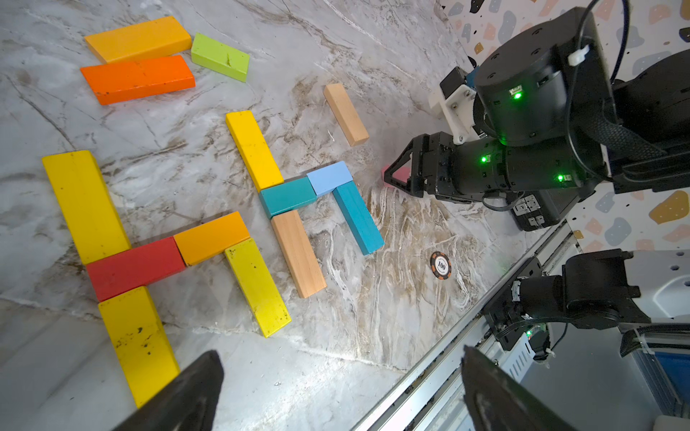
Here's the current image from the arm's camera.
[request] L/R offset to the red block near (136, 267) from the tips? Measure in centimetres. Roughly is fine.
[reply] 17 cm left
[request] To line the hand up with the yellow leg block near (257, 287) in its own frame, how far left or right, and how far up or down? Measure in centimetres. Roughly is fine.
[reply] 8 cm left / 7 cm down
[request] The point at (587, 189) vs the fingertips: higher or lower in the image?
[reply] higher
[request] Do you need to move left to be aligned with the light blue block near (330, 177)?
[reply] yep
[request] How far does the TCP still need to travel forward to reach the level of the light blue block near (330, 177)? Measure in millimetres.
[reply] 239 mm
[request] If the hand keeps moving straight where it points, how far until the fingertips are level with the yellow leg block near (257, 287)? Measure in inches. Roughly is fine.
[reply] 5 in
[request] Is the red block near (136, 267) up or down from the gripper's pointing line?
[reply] down
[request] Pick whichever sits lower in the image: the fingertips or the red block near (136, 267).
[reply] the fingertips
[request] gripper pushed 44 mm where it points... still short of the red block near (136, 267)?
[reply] yep
